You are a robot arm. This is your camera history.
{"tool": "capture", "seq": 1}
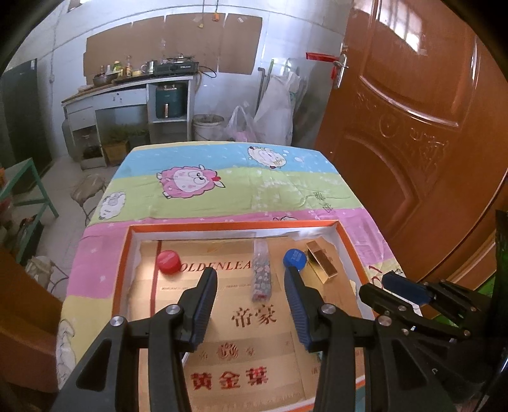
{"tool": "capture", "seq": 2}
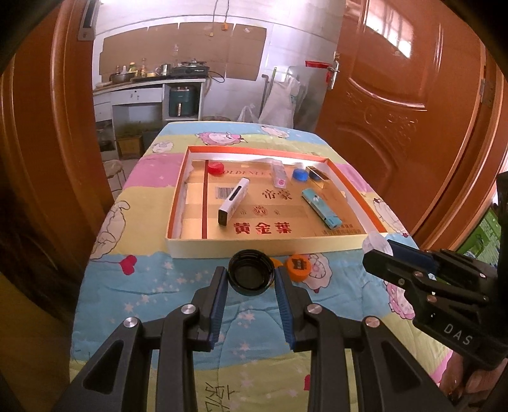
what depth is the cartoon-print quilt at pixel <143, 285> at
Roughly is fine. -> From the viewpoint of this photo, the cartoon-print quilt at pixel <143, 285> is 17 centimeters away.
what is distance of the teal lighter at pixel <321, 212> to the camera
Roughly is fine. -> The distance between the lens and the teal lighter at pixel <321, 212> is 28 centimeters.
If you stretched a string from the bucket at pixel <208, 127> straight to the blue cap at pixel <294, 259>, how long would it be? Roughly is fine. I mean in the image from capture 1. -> The vector from the bucket at pixel <208, 127> to the blue cap at pixel <294, 259> has a length of 152 centimeters.
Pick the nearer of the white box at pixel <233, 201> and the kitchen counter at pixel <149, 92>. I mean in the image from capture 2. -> Measured from the camera, the closer of the white box at pixel <233, 201> and the kitchen counter at pixel <149, 92> is the white box.
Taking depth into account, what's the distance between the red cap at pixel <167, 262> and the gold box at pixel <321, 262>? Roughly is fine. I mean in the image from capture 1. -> Measured point to point, the red cap at pixel <167, 262> and the gold box at pixel <321, 262> are 19 centimeters apart.
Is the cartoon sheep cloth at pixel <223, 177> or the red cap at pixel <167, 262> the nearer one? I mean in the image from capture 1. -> Of the cartoon sheep cloth at pixel <223, 177> and the red cap at pixel <167, 262>, the lower depth value goes to the red cap.
